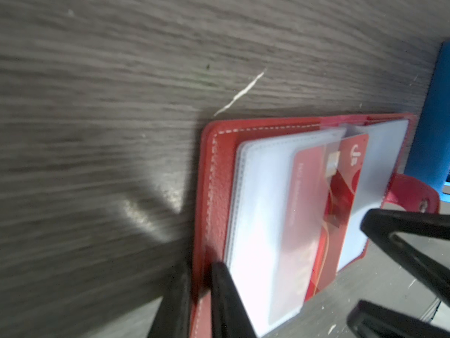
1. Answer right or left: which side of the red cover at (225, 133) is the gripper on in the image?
left
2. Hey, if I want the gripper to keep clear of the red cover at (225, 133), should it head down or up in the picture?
down
